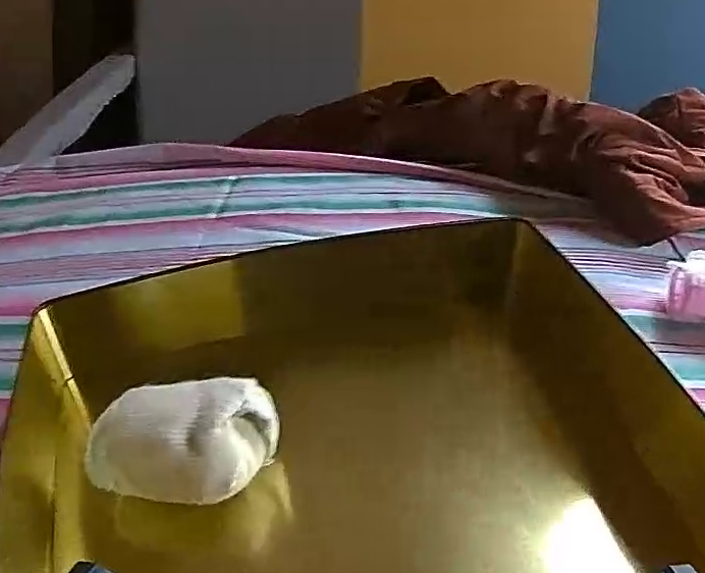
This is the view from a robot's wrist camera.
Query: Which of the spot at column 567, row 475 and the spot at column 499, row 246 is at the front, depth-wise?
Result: The spot at column 567, row 475.
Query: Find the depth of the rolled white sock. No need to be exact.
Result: Around 0.24 meters.
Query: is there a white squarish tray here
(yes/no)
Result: No.
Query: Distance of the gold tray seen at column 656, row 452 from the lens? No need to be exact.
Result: Around 0.26 meters.
